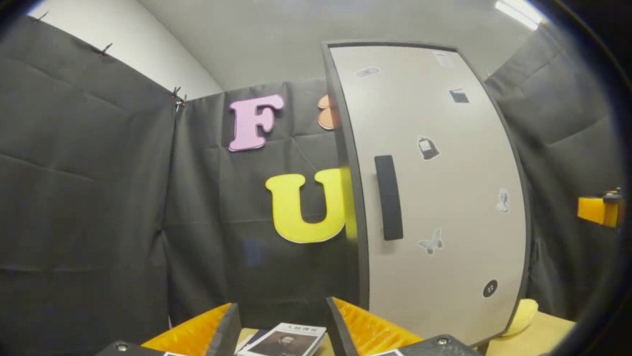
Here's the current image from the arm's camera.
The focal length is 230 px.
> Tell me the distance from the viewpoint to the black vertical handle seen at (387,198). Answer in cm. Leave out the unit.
35.8
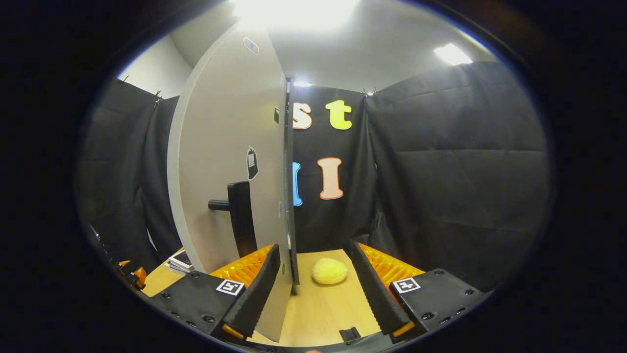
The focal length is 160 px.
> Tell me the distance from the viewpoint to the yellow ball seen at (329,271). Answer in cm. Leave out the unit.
50.8
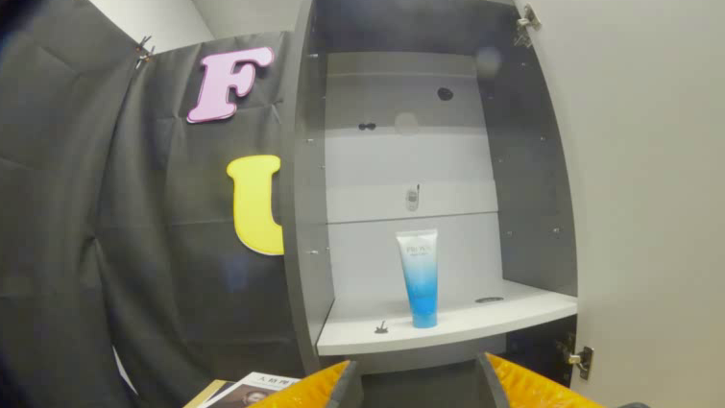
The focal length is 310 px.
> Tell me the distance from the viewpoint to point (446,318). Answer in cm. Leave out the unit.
32.1
